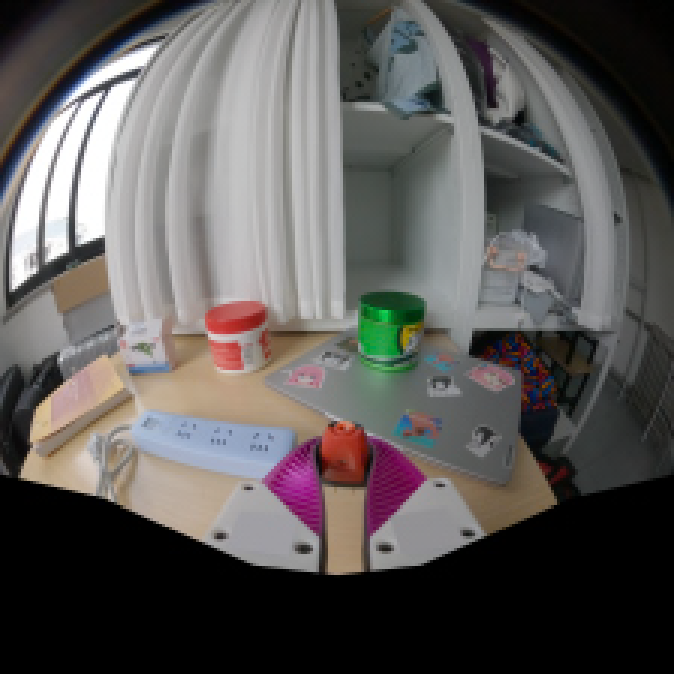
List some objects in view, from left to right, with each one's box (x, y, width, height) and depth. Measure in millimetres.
1. cardboard box: [120, 319, 58, 54], 347 mm
2. white power strip: [132, 409, 163, 69], 203 mm
3. white jar with red lid: [205, 301, 66, 72], 342 mm
4. gray laptop: [265, 328, 256, 156], 257 mm
5. green jar: [358, 292, 69, 81], 318 mm
6. colorful bag: [481, 334, 76, 78], 556 mm

